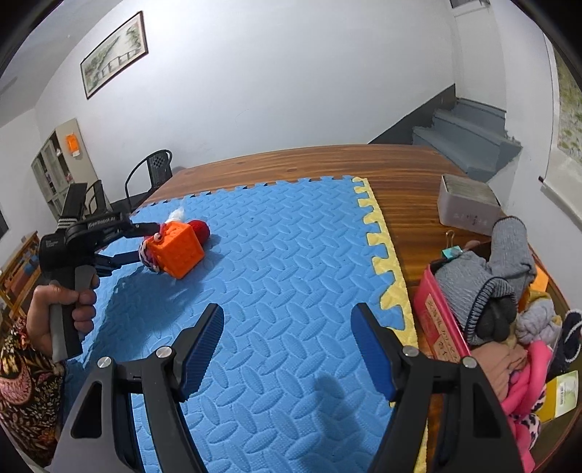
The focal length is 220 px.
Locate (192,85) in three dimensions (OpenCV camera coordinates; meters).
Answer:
(-0.832, -1.454, 1.474)

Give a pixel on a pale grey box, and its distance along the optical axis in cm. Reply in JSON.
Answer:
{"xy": [466, 209], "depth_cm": 26.4}

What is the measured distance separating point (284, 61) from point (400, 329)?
1932 millimetres

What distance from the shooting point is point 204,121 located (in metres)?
1.714

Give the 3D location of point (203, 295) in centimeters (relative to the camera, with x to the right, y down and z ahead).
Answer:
(-9.6, 5.6, 24.7)

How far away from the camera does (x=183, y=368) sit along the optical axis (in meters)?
0.066

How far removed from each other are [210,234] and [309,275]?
0.561ft

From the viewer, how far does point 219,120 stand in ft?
5.587

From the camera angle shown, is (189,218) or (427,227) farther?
(189,218)

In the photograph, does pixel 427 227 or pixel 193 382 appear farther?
pixel 427 227

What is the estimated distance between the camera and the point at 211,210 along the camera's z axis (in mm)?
415

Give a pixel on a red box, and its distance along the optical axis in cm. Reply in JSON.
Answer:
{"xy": [442, 328], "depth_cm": 14.8}

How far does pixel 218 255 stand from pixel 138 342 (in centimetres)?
16.0

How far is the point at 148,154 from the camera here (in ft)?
6.407

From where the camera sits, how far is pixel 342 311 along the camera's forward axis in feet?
0.667

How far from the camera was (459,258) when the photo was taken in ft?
0.559

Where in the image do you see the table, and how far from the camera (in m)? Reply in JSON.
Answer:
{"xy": [309, 160], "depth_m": 0.592}

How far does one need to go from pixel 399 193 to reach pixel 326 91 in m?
1.570

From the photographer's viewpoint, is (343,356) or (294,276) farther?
(294,276)

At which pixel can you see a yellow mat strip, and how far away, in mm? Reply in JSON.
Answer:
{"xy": [389, 266], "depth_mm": 234}

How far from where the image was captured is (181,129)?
1770 millimetres

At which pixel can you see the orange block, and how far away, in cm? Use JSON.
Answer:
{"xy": [181, 251], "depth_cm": 26.3}
